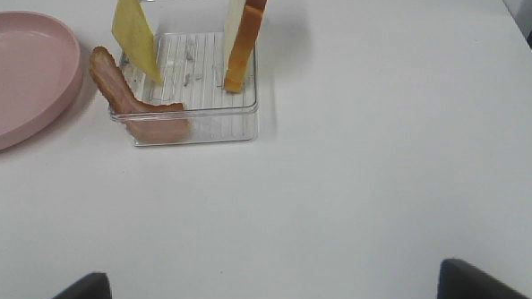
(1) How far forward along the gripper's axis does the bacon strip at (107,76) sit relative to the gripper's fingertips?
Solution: 300 millimeters.
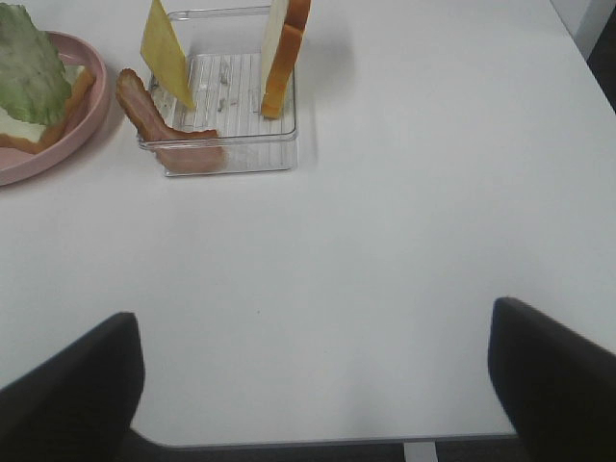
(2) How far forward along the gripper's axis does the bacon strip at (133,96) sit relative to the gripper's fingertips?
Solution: 297 millimeters.
